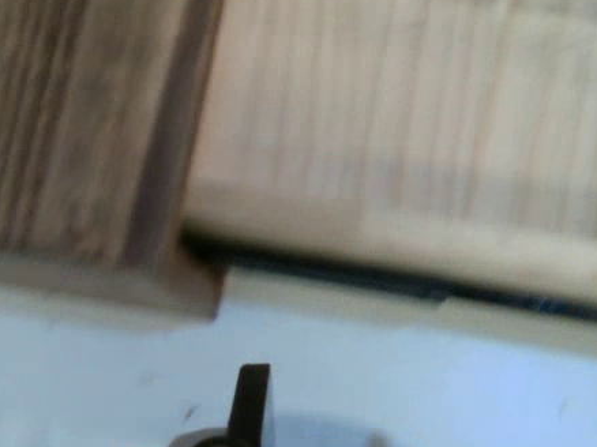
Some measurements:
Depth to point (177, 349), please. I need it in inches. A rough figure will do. Maybe 17 inches.
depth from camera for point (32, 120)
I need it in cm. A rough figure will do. About 31 centimeters from the camera.
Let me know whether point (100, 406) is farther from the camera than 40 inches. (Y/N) N.
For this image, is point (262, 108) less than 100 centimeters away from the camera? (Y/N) Y.
